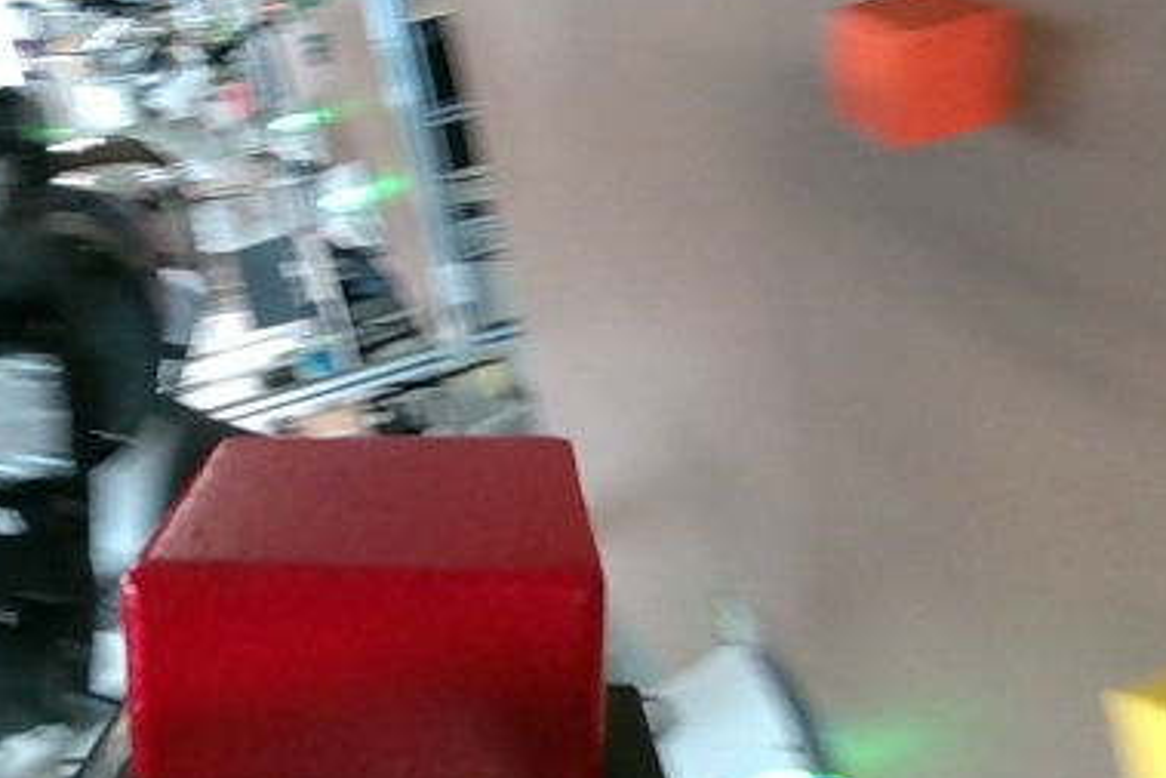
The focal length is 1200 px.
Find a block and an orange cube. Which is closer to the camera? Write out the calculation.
Block: pixel (364, 613), depth ≈ 11.9 cm
Orange cube: pixel (918, 59), depth ≈ 46.1 cm
Compare the depths: 11.9 < 46.1
Closer to the camera: block
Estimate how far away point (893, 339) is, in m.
0.616
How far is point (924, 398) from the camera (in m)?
0.604
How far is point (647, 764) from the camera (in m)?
0.134
